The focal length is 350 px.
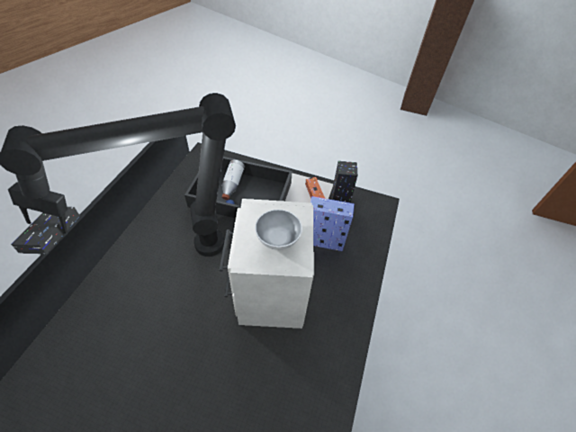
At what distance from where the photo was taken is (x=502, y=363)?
6.009ft

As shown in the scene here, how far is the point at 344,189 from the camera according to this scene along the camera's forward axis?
4.711ft

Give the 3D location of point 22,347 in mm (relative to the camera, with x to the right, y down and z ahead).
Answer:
(-867, 431, 1154)

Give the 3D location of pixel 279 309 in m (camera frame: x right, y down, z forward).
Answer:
(-0.026, 0.279, 1.054)

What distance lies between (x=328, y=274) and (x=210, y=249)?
1.464 feet

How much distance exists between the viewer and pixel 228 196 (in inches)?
56.61

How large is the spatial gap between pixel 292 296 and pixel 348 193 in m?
0.613

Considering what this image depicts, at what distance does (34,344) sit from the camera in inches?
42.96

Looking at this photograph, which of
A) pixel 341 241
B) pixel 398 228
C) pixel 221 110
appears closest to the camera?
pixel 221 110

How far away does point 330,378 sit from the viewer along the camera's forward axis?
1.068 meters

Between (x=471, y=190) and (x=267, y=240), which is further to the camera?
(x=471, y=190)

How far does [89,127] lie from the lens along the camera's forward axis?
0.879 metres

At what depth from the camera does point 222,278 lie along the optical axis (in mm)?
1264

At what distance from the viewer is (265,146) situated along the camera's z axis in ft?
9.290

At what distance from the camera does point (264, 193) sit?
152.8 centimetres

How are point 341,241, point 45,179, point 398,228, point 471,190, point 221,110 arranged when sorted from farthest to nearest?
point 471,190 → point 398,228 → point 341,241 → point 45,179 → point 221,110

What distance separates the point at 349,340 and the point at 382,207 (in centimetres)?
61.1

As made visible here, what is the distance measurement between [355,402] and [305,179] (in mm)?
919

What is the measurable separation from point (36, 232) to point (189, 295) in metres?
0.494

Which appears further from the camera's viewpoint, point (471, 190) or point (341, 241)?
point (471, 190)

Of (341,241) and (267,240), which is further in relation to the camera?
(341,241)

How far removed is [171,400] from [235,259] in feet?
1.536

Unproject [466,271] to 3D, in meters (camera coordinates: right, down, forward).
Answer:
(1.102, 0.341, 2.175)
